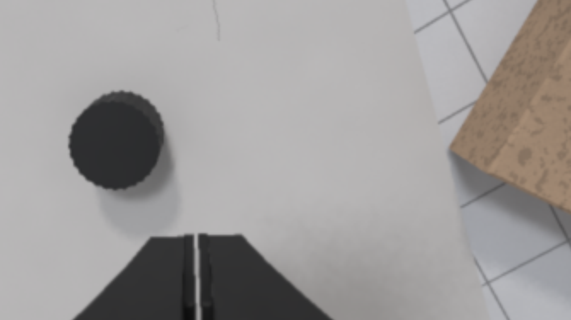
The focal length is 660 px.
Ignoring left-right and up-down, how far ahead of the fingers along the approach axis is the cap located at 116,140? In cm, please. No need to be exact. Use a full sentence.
Along the tool axis, the cap located at 116,140 sits beyond the tool tip by 4 cm.
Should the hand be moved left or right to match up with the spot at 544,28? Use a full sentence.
To line up with the spot at 544,28, the gripper must shift right.
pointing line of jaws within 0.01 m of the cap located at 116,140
No.
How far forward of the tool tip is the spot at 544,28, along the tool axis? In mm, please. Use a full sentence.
The spot at 544,28 lies ahead of the gripper tips, along the gripper axis, by 42 mm.
